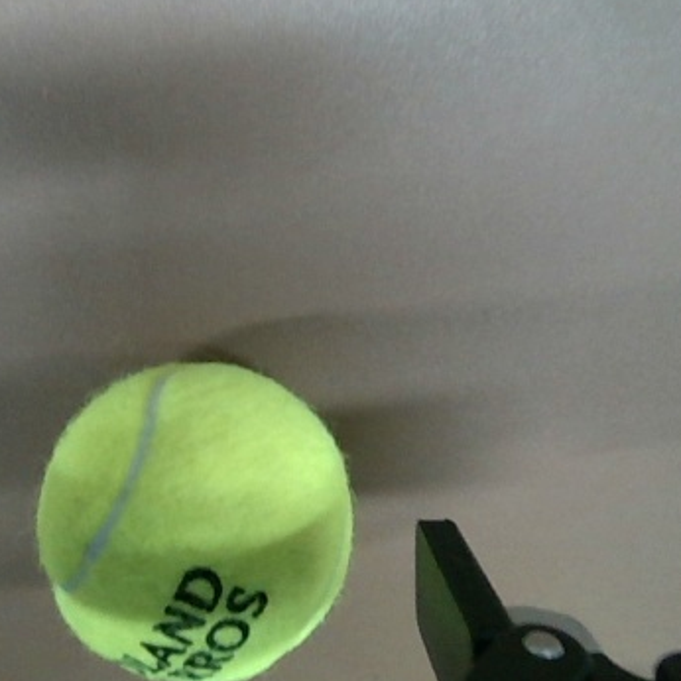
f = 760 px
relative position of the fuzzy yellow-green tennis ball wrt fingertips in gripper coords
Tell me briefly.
0.2 cm right, 1.5 cm up and 1.6 cm back.
